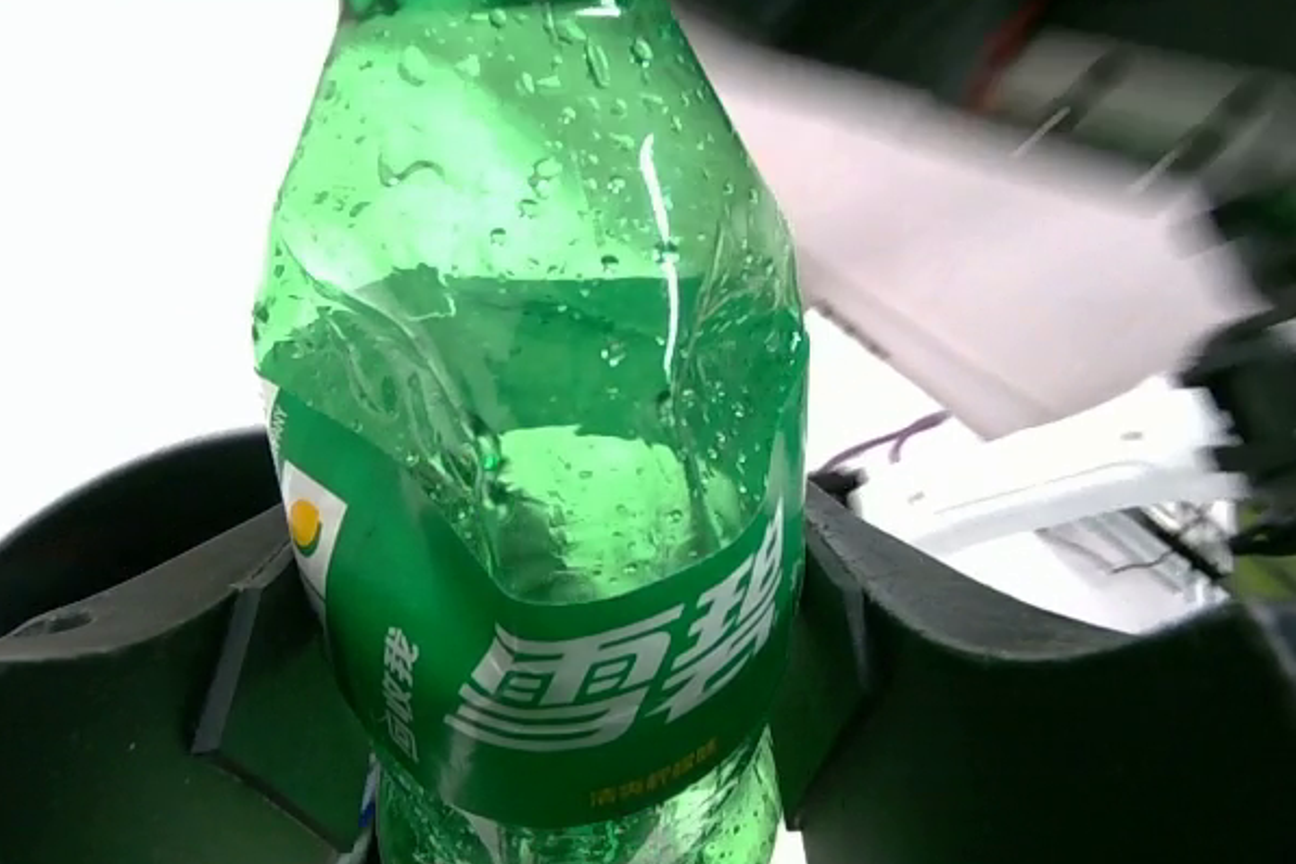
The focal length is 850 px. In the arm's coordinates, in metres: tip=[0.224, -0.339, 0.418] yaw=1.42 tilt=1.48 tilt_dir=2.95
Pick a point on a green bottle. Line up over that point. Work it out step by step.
Green bottle: at (537, 380)
Where the gripper would land: (274, 770)
Error right in the picture ≈ -0.033 m (measured in the arm's xy plane; from this camera angle, the point appears right of the landing spot)
Error up in the picture ≈ -0.032 m (measured in the arm's xy plane; from this camera angle, the point appears above the landing spot)
Picture right, in the arm's axes = (cos(yaw), sin(yaw)) = (cos(1.42), sin(1.42)) = (0.150, 0.989)
Picture up, in the arm's axes = (-sin(yaw), cos(yaw)) = (-0.989, 0.150)
Move = error right * picture right + error up * picture up = -0.033 * (0.150, 0.989) + (-0.032) * (-0.989, 0.150) = (0.027, -0.037) m
Target = tip + move = (0.224, -0.339) + (0.027, -0.037) = (0.251, -0.376) m
Distance to move = sqrt(0.027^2 + (-0.037)^2) = 0.046 m
Lined up before moving (within 0.02 m)? 0.046 >= 0.02, so no
